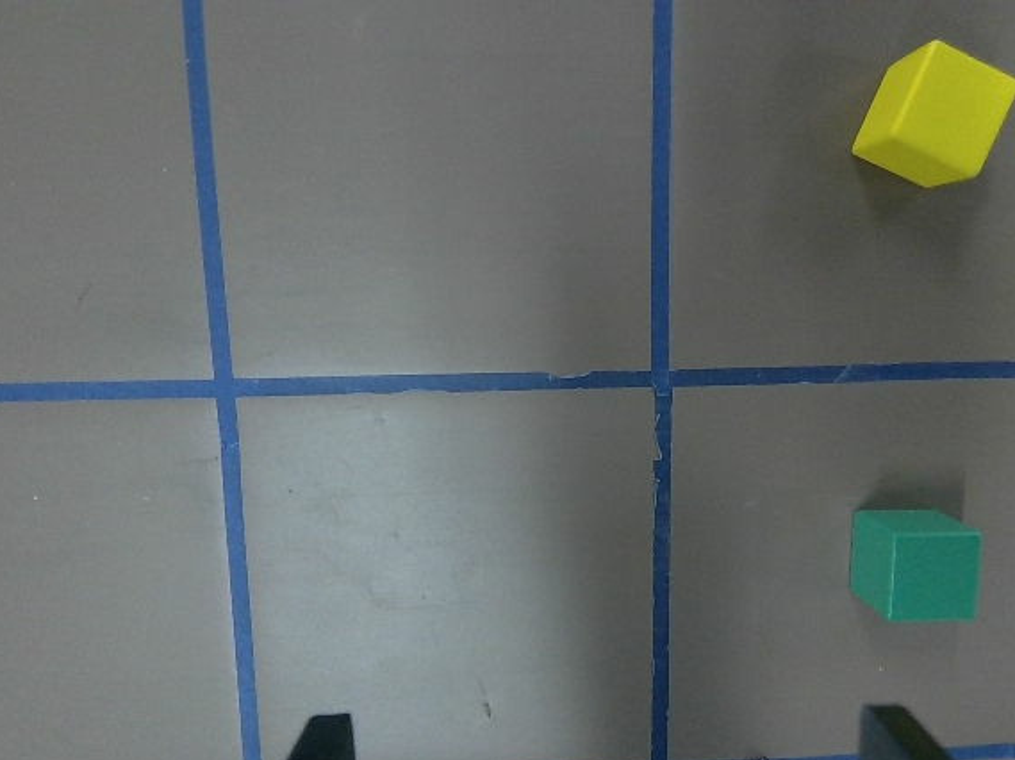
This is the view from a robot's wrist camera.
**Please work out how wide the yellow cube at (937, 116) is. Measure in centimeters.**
6.6 centimeters

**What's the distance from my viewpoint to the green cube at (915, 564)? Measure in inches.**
17.2 inches

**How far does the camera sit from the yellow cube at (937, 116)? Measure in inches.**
15.8 inches

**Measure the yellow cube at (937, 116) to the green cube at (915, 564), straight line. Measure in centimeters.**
22.7 centimeters

